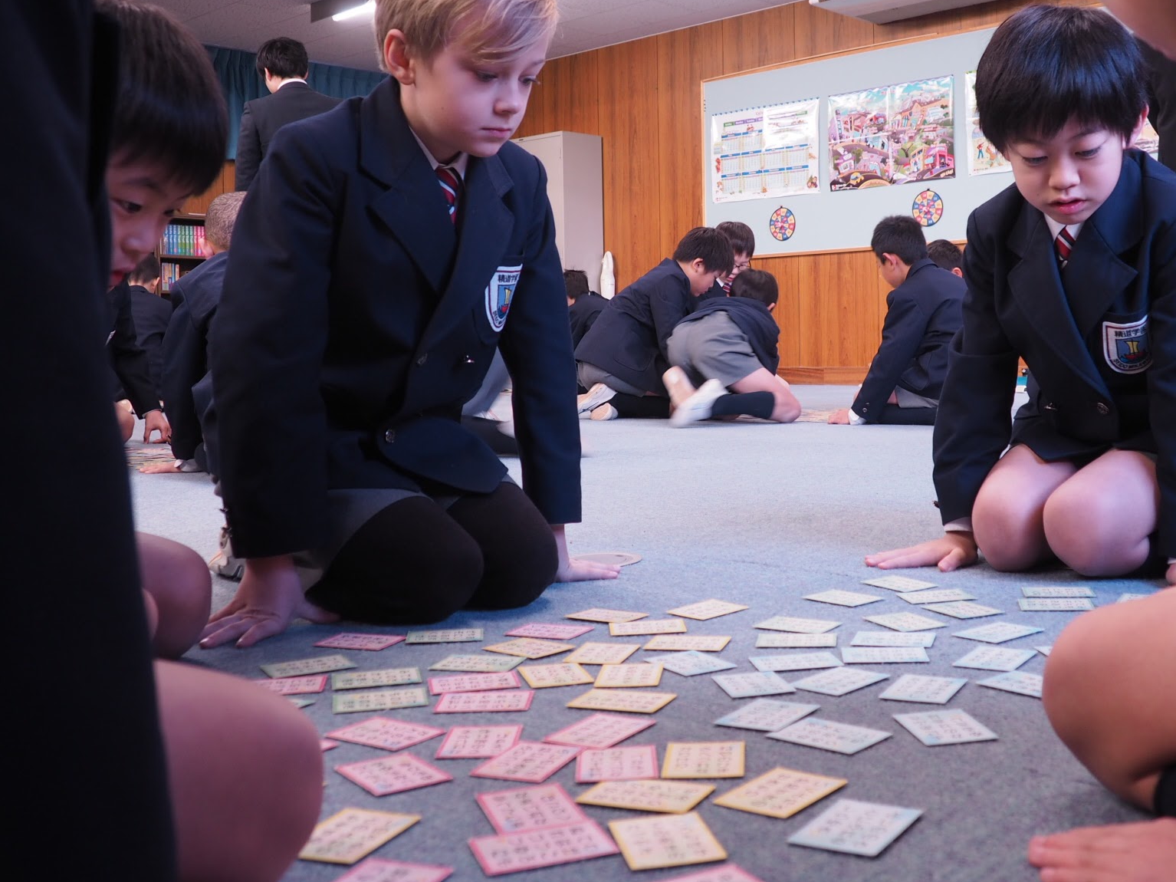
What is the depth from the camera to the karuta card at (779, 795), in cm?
96.5
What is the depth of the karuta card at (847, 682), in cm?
128.7
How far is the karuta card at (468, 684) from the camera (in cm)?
130.3
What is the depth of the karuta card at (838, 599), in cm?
169.0
